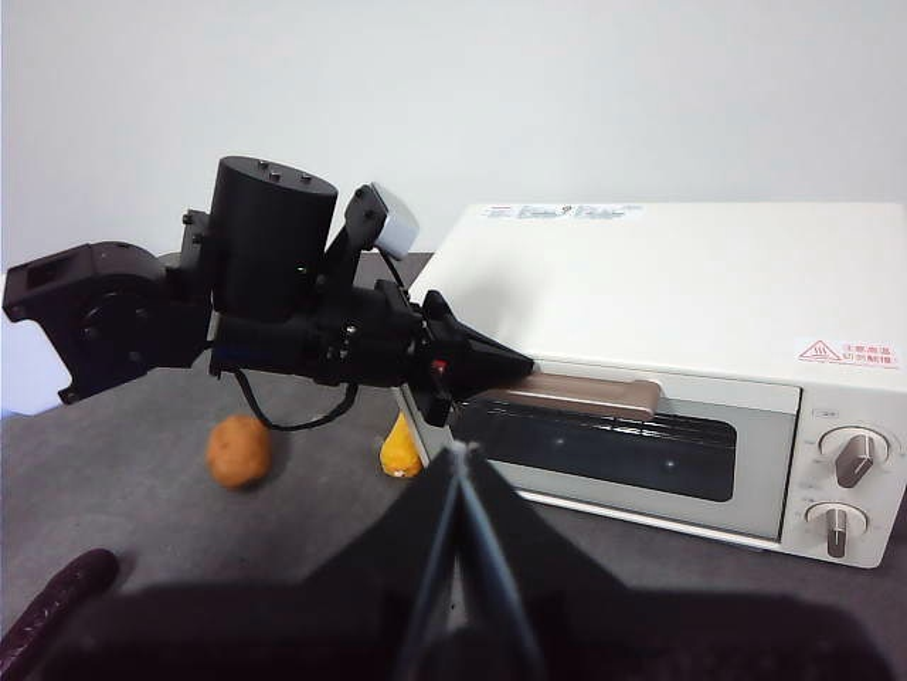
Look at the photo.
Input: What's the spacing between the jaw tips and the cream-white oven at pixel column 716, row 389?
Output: 12.2 in
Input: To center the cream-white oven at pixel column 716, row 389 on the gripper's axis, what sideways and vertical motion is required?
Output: 6.2 in right / 4.0 in down
